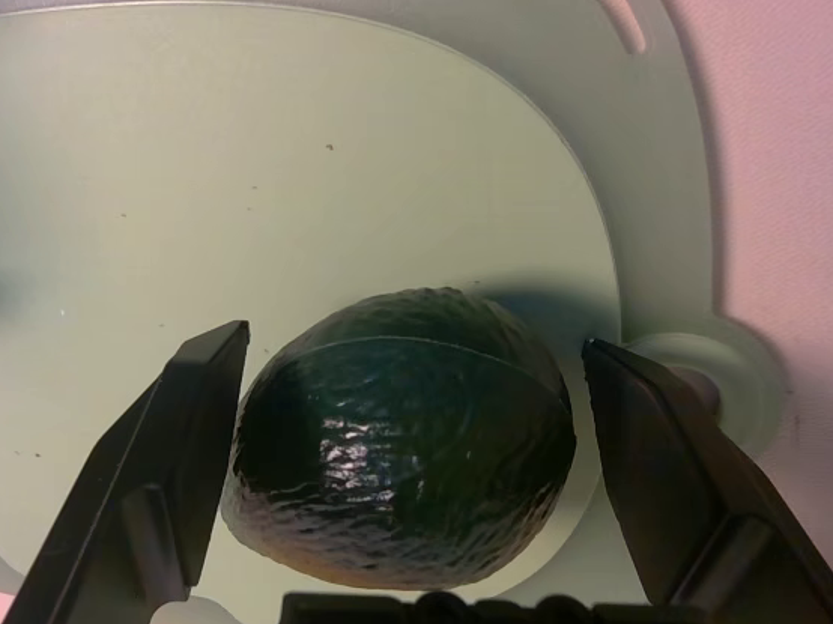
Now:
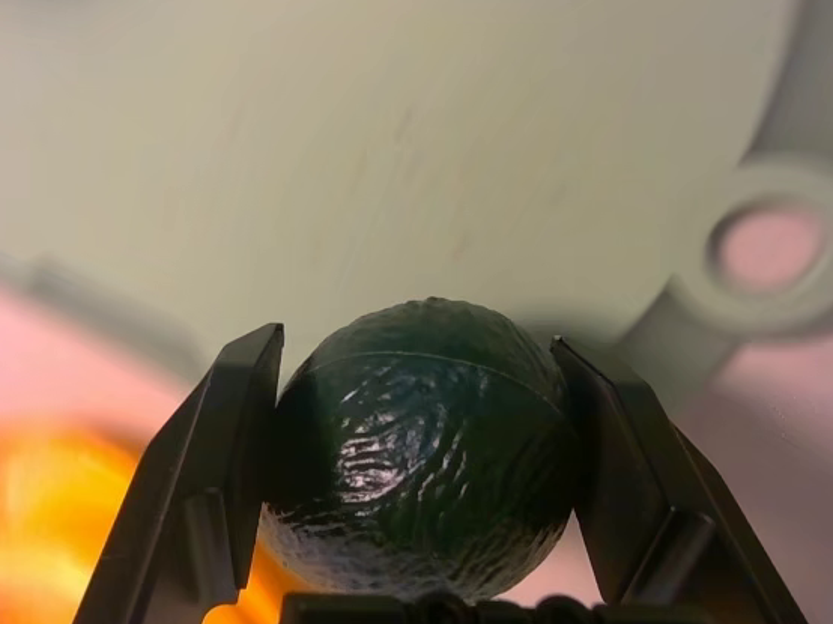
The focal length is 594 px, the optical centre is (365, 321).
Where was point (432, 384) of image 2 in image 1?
moved
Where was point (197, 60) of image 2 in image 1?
[158, 343]
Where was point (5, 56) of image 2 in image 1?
out of view
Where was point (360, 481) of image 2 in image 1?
moved
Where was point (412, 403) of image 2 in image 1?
moved
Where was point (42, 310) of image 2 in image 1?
hidden
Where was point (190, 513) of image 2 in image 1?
on the gripper
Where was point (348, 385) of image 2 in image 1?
moved
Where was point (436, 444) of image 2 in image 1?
moved
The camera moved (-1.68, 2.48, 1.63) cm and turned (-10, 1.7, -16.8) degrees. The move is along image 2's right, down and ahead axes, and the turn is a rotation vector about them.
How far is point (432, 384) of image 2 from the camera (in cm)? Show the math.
Same point in image 1: it moved, so can't triangulate
Depth by eye ≈ 9.1 cm
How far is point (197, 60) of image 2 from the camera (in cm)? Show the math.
Same point in image 1: (158, 343)
Lens distortion: small
Without the rotation = (158, 343) rotated by (10, -1.7, 16.8) degrees = (152, 174)
Disparity in y = 174 − 60 = 114 px
Pixels from centre = 174 − 321 = -147 px
Depth = (focal length × move down − pixels from centre × move ahead) / disparity = (594 × 2.48 − (-147) × 1.63) / 114 = (1473.12 − (-239.61)) / 114 = 1712.73 / 114 = 15.0 cm
